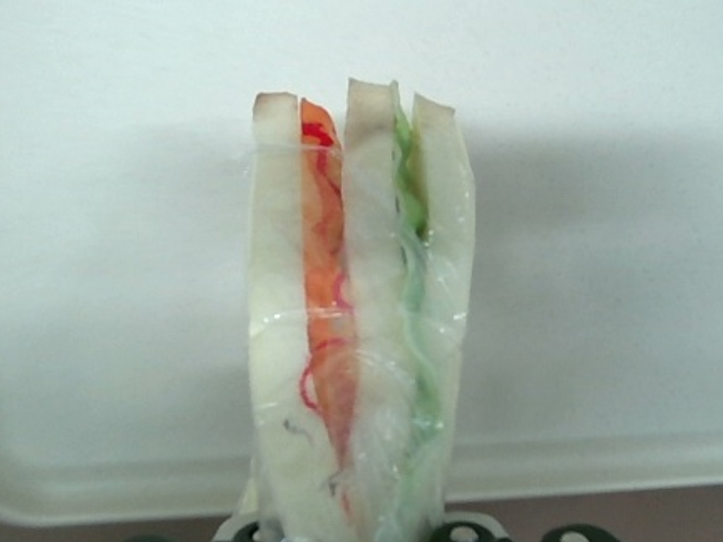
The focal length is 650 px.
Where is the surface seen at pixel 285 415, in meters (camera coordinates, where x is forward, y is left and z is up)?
(0.111, 0.013, -0.025)

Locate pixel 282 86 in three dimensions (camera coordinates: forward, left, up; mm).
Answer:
(219, 26, 62)

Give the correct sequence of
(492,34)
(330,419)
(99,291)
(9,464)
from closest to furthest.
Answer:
(330,419) < (492,34) < (99,291) < (9,464)

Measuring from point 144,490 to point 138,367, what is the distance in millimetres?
55

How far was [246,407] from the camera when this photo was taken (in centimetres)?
25.6

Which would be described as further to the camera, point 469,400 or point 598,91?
point 469,400

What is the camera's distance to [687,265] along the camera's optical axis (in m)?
0.24

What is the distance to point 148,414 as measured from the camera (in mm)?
257

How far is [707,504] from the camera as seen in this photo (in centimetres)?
27.9

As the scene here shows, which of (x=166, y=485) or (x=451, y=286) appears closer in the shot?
(x=451, y=286)

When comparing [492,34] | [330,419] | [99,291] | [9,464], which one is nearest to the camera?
[330,419]

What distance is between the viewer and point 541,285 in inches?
9.57

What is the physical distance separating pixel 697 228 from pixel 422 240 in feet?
0.53

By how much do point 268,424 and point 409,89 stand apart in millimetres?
143

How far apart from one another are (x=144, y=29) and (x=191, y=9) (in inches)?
0.65

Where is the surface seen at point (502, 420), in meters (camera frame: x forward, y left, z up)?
(0.260, -0.058, -0.061)

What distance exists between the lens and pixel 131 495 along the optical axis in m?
0.27

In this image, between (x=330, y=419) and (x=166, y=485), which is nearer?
(x=330, y=419)

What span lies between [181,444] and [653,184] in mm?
206

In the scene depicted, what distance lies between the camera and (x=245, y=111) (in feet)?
0.73

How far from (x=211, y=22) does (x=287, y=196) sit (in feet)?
0.37

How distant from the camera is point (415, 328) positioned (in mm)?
117

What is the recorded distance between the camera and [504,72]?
0.720ft
